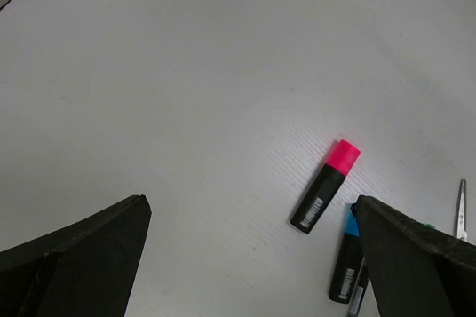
How far does the scissors sit to either side of the jaws?
Options: right 23.7 cm | left 23.7 cm
Answer: right 23.7 cm
How far away along the pointing direction is the scissors from the gripper fingertips?
Options: 1.9 cm | 3.6 cm | 12.3 cm | 6.6 cm
Answer: 12.3 cm
